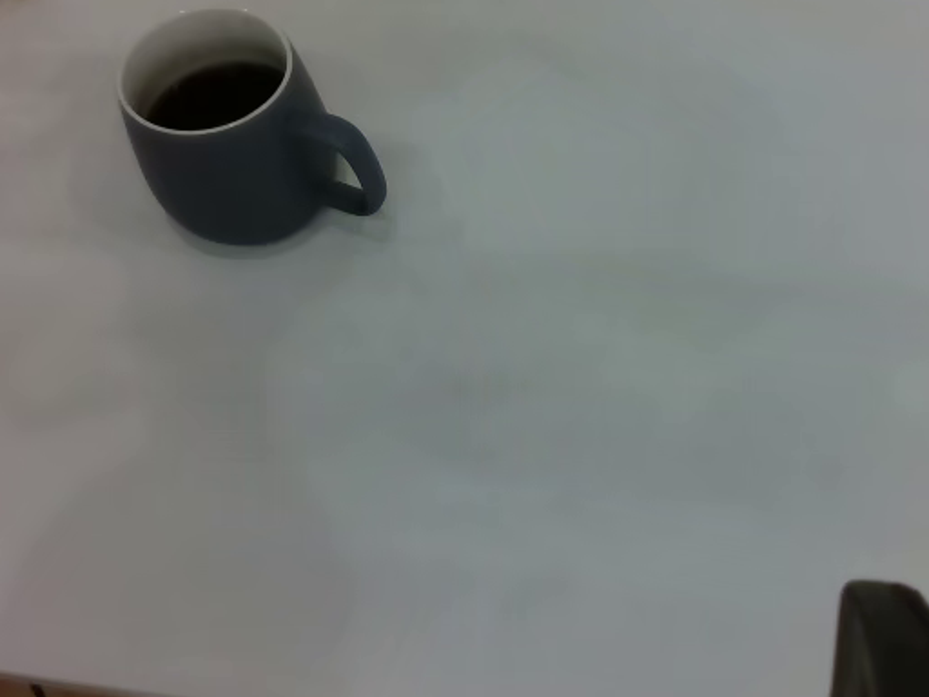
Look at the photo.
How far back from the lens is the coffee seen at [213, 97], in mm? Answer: 567 mm
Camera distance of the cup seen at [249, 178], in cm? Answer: 53.8 cm
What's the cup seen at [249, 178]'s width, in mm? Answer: 97 mm
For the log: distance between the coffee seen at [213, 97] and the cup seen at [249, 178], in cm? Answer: 6.0 cm
